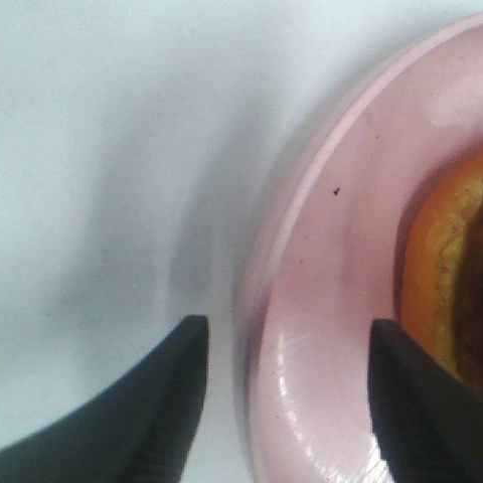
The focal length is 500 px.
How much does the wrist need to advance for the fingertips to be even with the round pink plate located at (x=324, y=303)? Approximately 1.2 in
